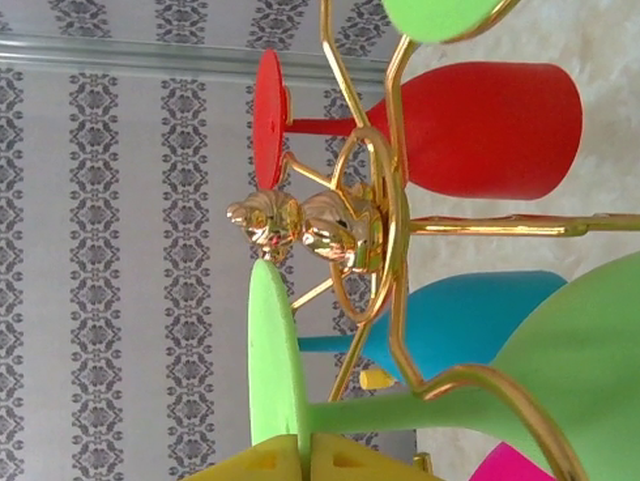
Would point <413, 313> be farther from the viewpoint than point <103, 191>?
=> No
Distance between point <413, 313> and point <103, 191> please
Roughly is fine. Reply in plain English.
=> The distance of point <413, 313> from point <103, 191> is about 629 mm.
how far between point <161, 105> and point <171, 467>
Roughly is fine. Reply in plain English.
=> Measured point to point, point <161, 105> and point <171, 467> are 559 mm apart.
How far from the camera would you say point <222, 268> is? Roughly is fine. Reply in plain English.
=> The camera is separated from point <222, 268> by 807 mm.
Depth reading at point <171, 467>? Roughly is fine. Reply in plain English.
=> From where the picture was taken, point <171, 467> is about 747 mm away.
How far is point <517, 88> to point <43, 157>? Roughly is fine. Reply in plain English.
=> The real-world distance between point <517, 88> and point <43, 157> is approximately 697 mm.
Is point <161, 105> less than 1900 mm from the camera?
=> Yes
closer to camera: point <43, 157> or point <517, 88>? Reply in plain English.
=> Of point <43, 157> and point <517, 88>, the one in front from the camera's view is point <517, 88>.
